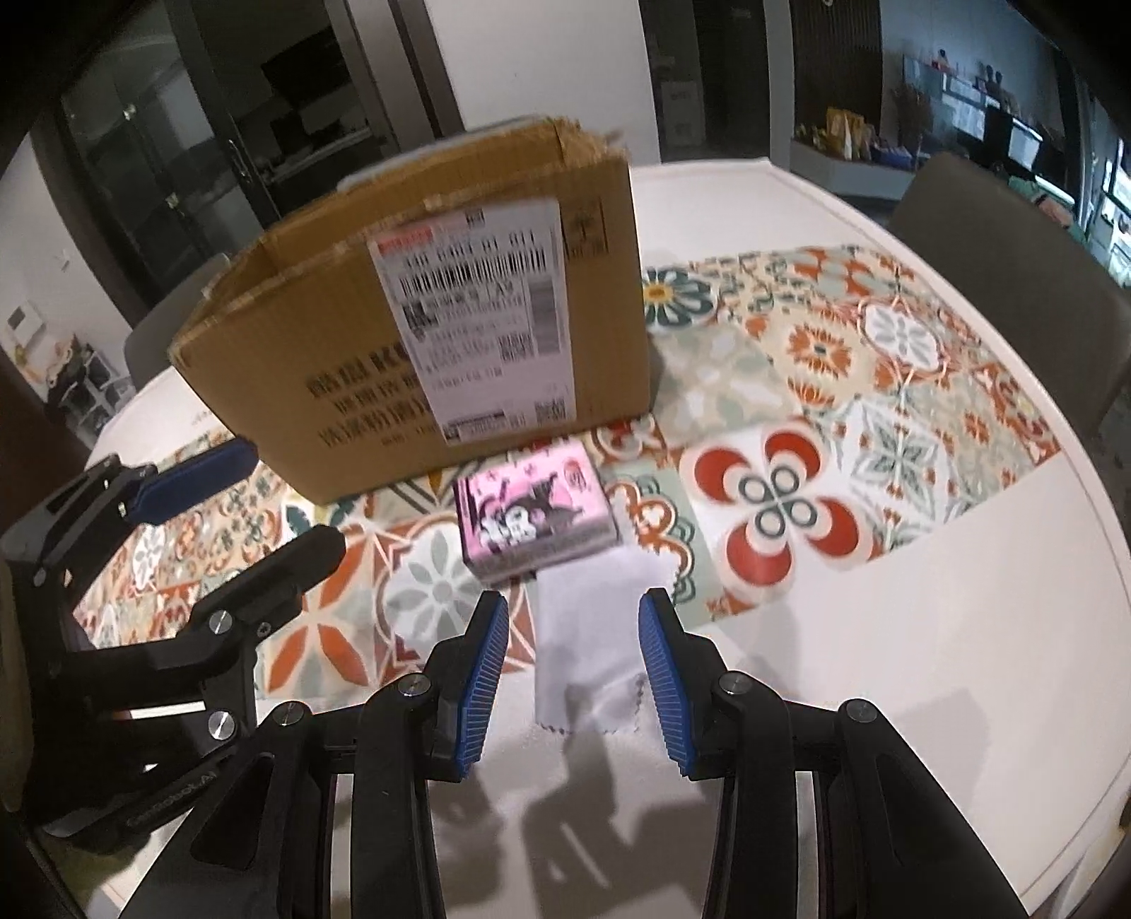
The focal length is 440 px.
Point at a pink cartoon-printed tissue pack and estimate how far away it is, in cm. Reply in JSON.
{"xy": [538, 520], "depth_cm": 19.1}
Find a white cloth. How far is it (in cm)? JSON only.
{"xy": [591, 658], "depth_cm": 18.3}
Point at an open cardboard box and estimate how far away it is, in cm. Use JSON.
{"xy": [453, 312], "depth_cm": 16.5}
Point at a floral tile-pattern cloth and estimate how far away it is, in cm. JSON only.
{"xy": [884, 396], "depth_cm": 22.7}
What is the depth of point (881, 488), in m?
0.197
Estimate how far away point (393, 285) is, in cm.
14.8
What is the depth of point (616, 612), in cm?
19.1
